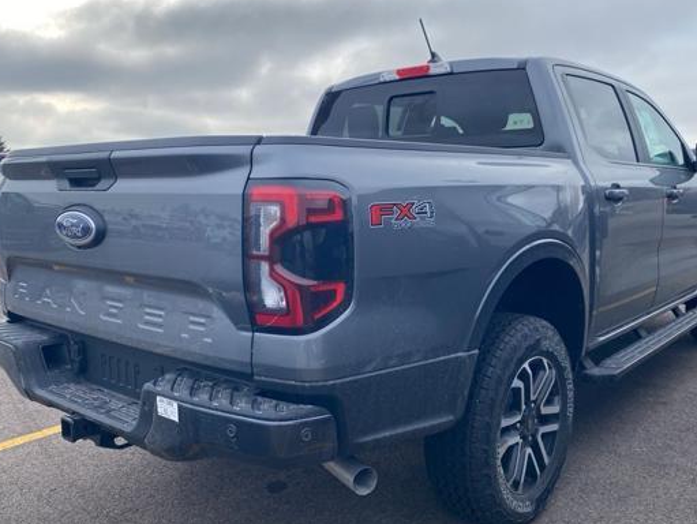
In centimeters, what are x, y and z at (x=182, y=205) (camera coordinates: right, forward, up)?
(-52, 225, 18)

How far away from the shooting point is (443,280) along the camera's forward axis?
236 centimetres

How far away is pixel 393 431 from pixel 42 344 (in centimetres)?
146

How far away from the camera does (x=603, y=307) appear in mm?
3476

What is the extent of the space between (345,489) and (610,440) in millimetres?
1451

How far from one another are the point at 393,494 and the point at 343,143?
5.52ft

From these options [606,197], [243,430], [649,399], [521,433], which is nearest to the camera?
[243,430]

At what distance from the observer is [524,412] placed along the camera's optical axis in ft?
9.23

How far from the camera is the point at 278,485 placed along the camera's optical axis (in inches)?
128

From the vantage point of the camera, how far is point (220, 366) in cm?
218

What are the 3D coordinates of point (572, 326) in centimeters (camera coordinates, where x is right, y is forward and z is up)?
(103, 328, -30)

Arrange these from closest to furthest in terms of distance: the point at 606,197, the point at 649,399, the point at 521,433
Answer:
the point at 521,433, the point at 606,197, the point at 649,399

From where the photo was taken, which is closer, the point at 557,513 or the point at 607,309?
the point at 557,513

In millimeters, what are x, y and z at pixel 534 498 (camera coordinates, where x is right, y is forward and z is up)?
(738, 2829, -941)

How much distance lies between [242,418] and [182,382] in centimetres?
30

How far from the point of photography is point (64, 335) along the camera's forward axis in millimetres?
2866

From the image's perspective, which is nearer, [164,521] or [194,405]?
[194,405]

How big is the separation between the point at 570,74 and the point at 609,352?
230 cm

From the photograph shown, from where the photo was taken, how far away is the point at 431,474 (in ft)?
8.75

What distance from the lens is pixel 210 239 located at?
2171 mm

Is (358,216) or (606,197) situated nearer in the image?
(358,216)

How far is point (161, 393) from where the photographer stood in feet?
7.29

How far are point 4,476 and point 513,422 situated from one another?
7.92 feet
